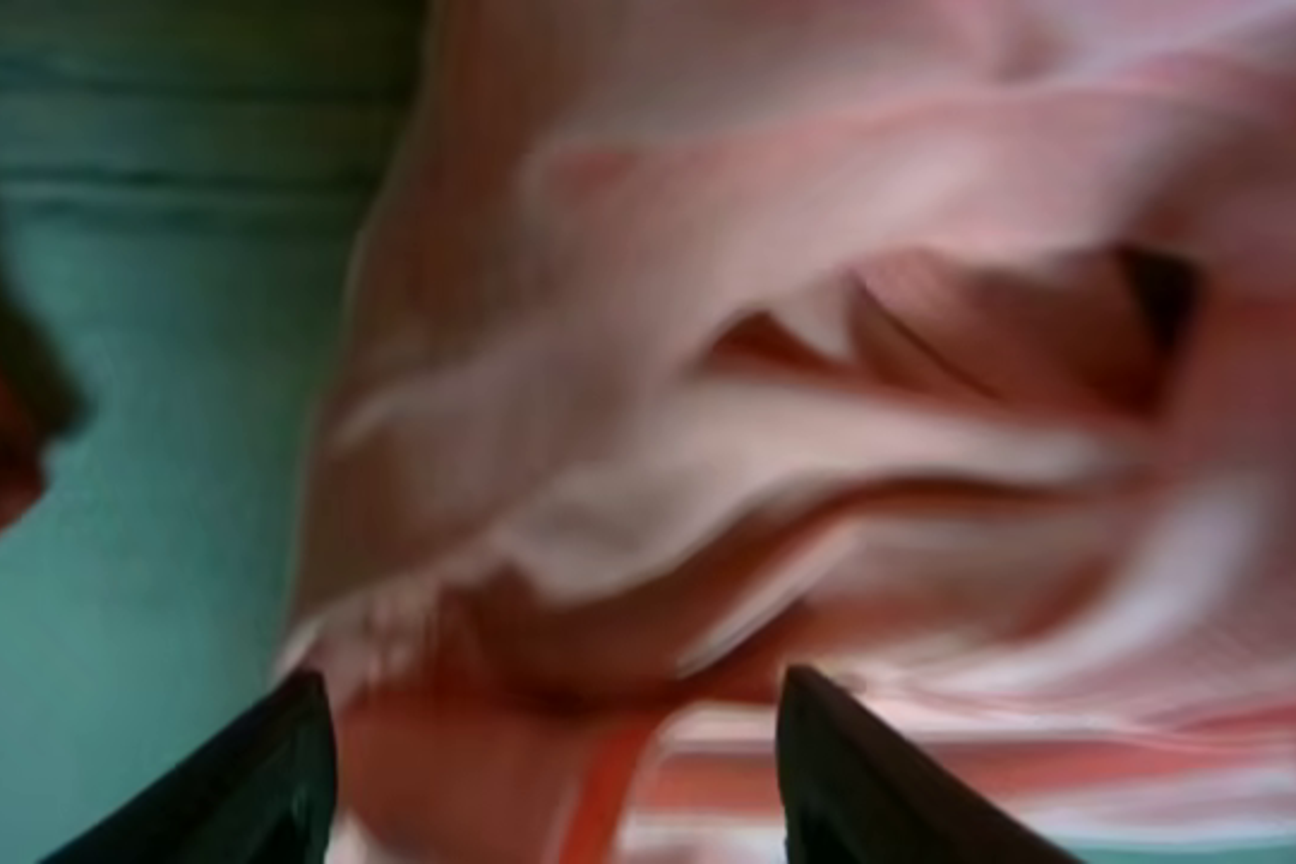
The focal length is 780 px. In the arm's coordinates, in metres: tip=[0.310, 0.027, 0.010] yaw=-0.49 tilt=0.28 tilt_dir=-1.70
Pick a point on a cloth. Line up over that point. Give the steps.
Cloth: pixel (829, 387)
Going straight down, the gripper lands at: (545, 610)
Error right in the picture ≈ 0.032 m
Error up in the picture ≈ 0.036 m
Picture right, in the arm's axes = (cos(yaw), sin(yaw)) = (cos(-0.49), sin(-0.49)) = (0.882, -0.471)
Picture up, in the arm's axes = (-sin(yaw), cos(yaw)) = (0.471, 0.882)
Move = error right × picture right + error up × picture up = 0.032 × (0.882, -0.471) + 0.036 × (0.471, 0.882) = (0.045, 0.017) m
Target = tip + move = (0.310, 0.027) + (0.045, 0.017) = (0.355, 0.044) m
Distance to move = √(0.045² + 0.017²) = 0.048 m
Lined up to begin with (within 0.02 m)? 0.048 ≥ 0.02, so no
